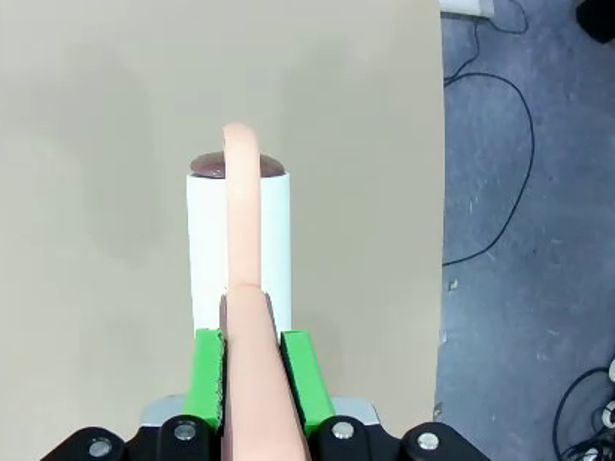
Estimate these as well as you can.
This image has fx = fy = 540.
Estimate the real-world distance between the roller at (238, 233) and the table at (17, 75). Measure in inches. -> 10.9 inches
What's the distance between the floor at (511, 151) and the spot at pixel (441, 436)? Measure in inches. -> 53.4 inches
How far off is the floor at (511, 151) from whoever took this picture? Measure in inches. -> 53.2 inches
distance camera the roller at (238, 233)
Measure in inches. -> 7.7 inches
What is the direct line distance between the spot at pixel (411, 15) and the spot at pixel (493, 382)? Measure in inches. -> 48.5 inches
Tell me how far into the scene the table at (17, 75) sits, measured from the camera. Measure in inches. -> 14.0 inches
